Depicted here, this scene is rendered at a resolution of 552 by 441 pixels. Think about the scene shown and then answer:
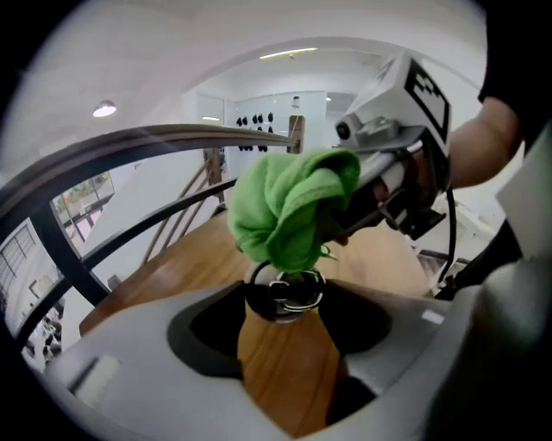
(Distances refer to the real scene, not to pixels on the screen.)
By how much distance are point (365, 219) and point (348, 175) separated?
4.9 cm

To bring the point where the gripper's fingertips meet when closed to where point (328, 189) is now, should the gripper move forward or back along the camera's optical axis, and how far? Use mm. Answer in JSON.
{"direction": "back", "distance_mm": 48}

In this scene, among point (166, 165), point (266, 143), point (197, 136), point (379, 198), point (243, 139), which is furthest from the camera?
point (166, 165)

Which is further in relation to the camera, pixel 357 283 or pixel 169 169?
pixel 169 169

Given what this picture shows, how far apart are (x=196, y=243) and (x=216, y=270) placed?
0.359 feet

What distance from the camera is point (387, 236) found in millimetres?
318

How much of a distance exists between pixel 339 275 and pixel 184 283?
0.928 ft

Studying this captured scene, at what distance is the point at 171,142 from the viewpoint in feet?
0.833

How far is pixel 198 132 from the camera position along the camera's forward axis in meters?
0.315

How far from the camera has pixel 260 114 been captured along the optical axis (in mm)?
2867

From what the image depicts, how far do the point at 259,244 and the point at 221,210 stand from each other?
221.3 cm

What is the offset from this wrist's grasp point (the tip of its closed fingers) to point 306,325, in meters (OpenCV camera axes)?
(0.030, 0.092, 0.037)

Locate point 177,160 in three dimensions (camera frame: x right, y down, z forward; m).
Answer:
(-1.370, -0.796, 1.398)

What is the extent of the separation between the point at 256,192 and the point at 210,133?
0.429m

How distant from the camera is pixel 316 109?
94.36 inches

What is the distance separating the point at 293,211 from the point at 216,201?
2.337 metres

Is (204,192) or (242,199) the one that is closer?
(242,199)

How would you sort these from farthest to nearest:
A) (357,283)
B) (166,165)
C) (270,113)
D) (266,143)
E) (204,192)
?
(270,113), (166,165), (266,143), (204,192), (357,283)

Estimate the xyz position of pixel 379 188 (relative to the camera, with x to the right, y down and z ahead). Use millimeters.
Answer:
(82, -26, 89)

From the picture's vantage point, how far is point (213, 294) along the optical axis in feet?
0.156

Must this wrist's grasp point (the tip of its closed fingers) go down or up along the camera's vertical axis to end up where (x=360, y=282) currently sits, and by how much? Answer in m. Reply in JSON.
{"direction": "down", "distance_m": 0.063}

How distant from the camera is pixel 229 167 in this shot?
3.824 meters

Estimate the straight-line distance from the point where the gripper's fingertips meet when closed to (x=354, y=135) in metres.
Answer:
0.159

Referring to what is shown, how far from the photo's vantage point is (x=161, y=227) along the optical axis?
130.3 cm

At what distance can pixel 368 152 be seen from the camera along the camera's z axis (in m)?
0.098

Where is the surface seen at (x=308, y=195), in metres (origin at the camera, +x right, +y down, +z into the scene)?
(0.015, -0.012, 0.063)
